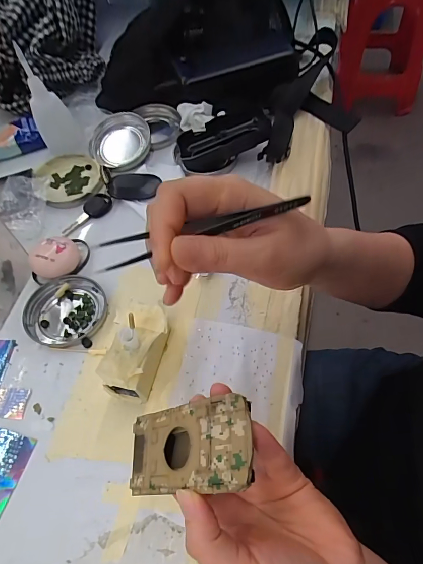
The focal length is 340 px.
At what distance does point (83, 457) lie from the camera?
27.0 cm

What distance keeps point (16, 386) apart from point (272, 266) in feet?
0.87

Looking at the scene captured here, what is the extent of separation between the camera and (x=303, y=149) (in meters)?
0.46

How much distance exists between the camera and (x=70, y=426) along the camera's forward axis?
0.944 feet

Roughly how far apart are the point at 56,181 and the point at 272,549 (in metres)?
0.47

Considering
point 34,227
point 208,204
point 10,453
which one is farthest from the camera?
point 34,227

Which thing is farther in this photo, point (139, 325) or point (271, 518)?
point (139, 325)

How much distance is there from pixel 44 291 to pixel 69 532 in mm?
230

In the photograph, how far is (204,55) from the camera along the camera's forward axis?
20.66 inches

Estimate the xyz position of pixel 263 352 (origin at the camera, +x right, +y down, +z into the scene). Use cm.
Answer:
(5.0, 7.2, 30.9)

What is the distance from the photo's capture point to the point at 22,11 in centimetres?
53.5

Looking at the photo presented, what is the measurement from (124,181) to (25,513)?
1.157 feet

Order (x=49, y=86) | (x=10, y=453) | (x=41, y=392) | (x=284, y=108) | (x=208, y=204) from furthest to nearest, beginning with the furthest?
1. (x=49, y=86)
2. (x=284, y=108)
3. (x=41, y=392)
4. (x=10, y=453)
5. (x=208, y=204)

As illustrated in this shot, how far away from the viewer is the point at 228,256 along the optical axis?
0.20 m

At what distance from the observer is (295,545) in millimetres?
160

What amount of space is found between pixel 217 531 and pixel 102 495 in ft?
0.47

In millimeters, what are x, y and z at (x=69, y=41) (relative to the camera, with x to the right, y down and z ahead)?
(-182, -297, 572)

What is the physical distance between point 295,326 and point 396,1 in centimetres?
180.8

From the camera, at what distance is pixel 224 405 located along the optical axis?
0.567 feet

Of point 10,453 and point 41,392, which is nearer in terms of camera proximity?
point 10,453

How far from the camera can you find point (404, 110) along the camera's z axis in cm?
181.2

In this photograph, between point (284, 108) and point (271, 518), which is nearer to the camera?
point (271, 518)

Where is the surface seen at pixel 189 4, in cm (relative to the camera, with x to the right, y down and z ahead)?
(-2.4, -38.1, 62.6)
